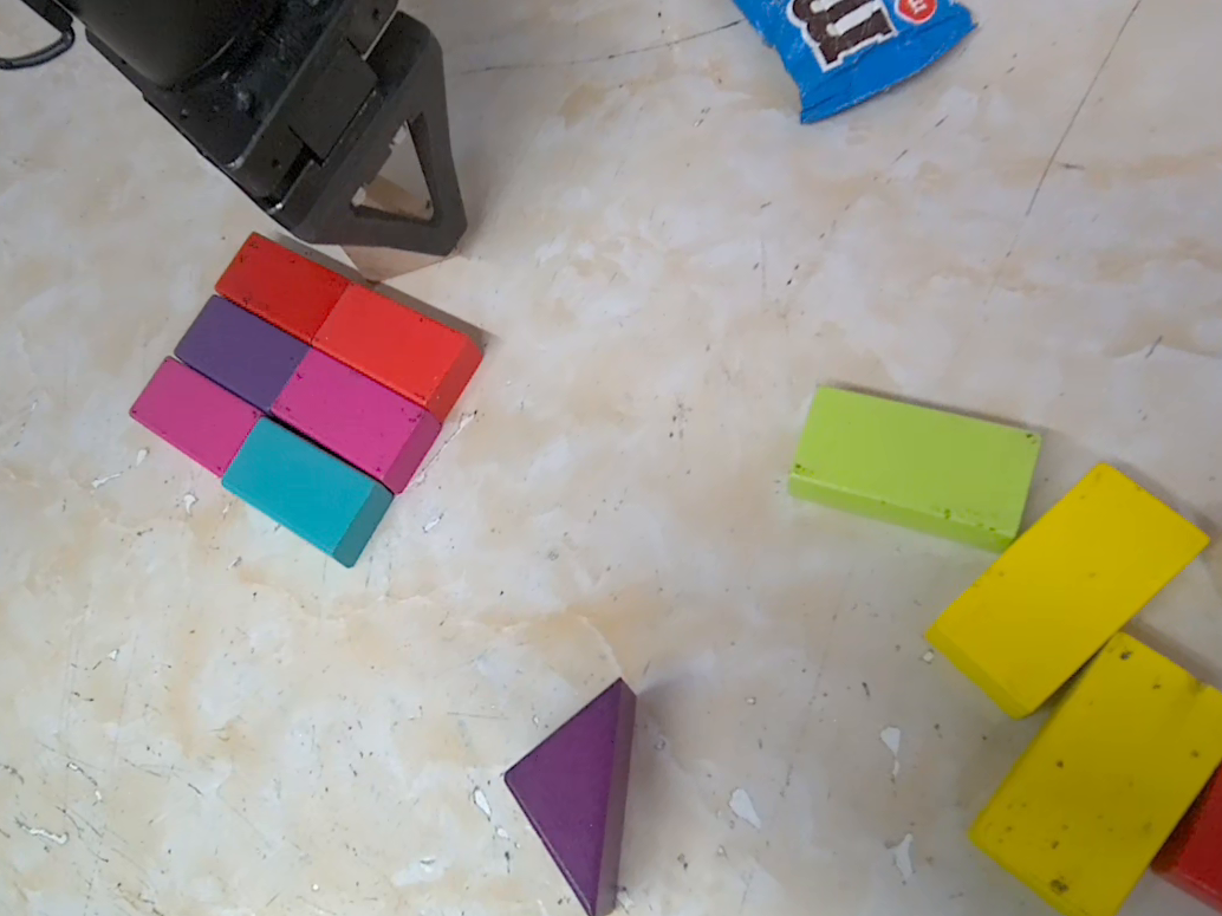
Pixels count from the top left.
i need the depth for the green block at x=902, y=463 22.6 cm.
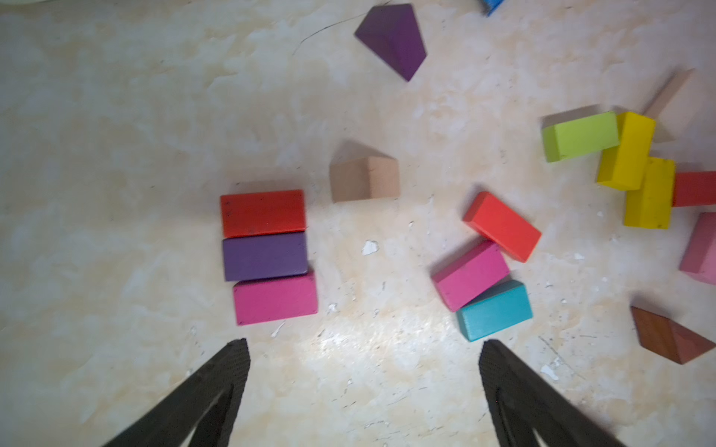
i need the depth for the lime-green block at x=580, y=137 21.6 cm.
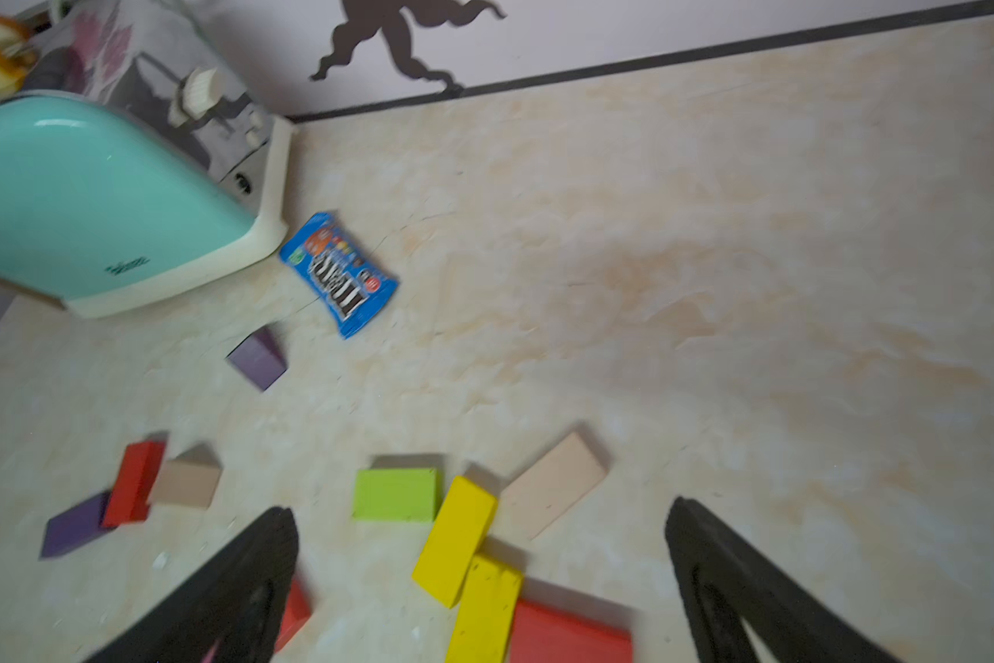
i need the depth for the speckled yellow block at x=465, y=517 24.0 cm.
